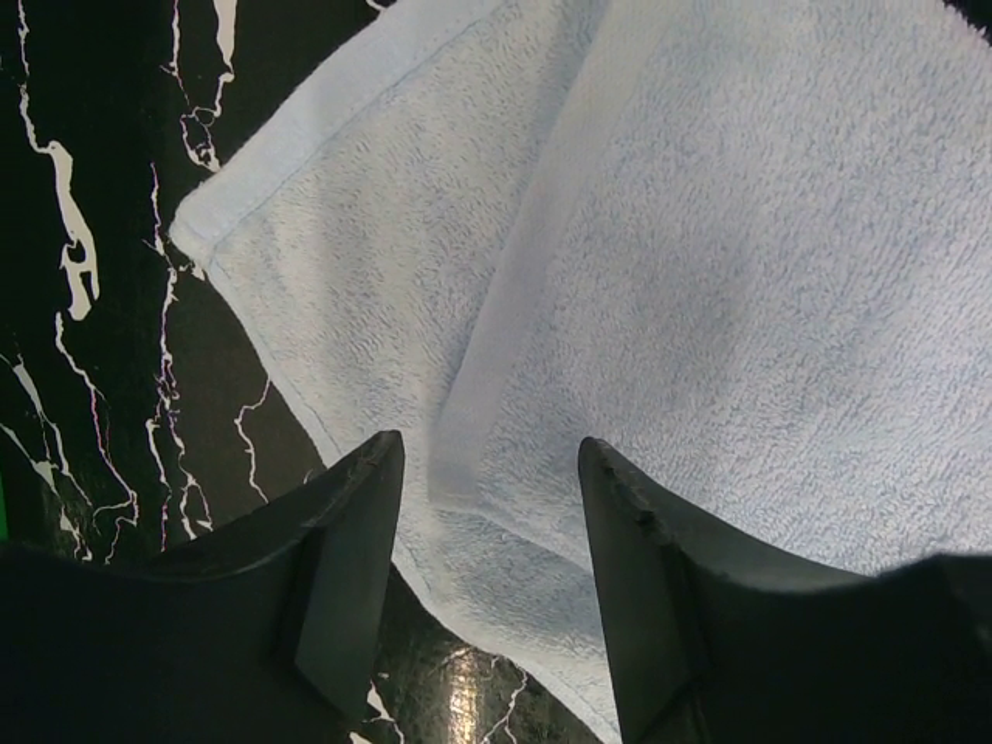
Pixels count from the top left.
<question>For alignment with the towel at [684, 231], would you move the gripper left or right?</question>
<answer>Right.</answer>
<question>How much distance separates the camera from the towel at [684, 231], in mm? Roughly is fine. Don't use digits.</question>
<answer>One hundred forty-four millimetres.</answer>
